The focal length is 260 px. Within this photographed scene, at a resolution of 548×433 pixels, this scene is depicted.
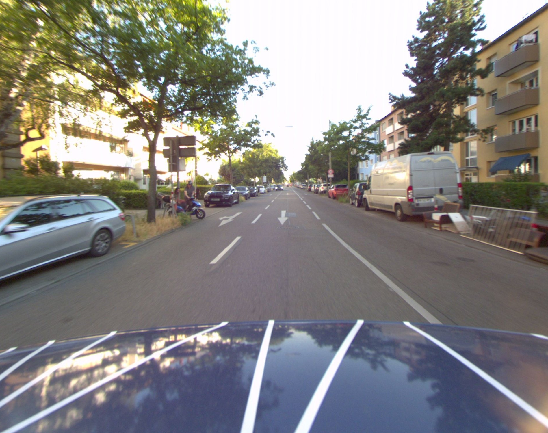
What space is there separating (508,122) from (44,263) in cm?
2658

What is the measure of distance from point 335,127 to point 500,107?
460 inches

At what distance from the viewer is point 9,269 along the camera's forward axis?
433cm

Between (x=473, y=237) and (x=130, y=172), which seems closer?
(x=473, y=237)

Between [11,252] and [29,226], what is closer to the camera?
[11,252]

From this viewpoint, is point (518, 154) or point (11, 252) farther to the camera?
point (518, 154)

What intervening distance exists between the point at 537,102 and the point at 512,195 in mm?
11513

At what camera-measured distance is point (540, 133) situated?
16382 mm

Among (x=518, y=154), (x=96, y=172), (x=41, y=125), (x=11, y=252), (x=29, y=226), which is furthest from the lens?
(x=96, y=172)

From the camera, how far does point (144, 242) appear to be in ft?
27.2

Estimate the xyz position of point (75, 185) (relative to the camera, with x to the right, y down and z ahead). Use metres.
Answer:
(-8.64, -1.40, 11.30)

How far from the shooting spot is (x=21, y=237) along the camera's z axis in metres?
4.45

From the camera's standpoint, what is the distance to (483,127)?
830 inches

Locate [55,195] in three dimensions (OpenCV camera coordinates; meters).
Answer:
(-8.58, -0.84, 10.26)

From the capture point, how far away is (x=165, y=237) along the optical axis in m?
9.07

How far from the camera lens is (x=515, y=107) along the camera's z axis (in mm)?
17006

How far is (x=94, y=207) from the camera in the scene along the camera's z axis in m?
6.27

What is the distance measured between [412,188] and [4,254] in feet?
36.3

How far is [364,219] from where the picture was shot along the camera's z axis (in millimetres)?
12462

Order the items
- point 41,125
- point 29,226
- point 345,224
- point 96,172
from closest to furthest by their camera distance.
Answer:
point 29,226 → point 345,224 → point 41,125 → point 96,172

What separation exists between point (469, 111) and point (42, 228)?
99.3 ft

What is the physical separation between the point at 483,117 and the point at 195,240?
82.0 feet

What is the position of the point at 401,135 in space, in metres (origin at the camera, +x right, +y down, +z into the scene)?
(18.77, -12.08, 37.79)
